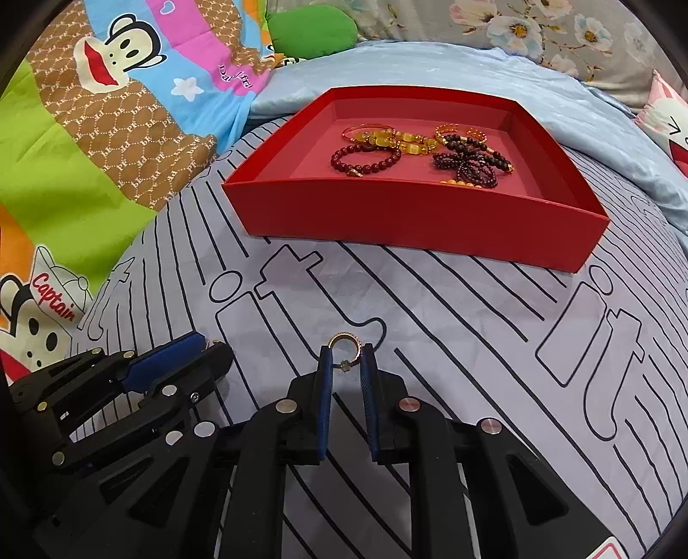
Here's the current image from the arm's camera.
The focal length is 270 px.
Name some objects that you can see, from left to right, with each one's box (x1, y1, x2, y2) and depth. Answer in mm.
1. red box: [224, 86, 609, 272], 105 mm
2. red bangle: [331, 144, 402, 177], 213 mm

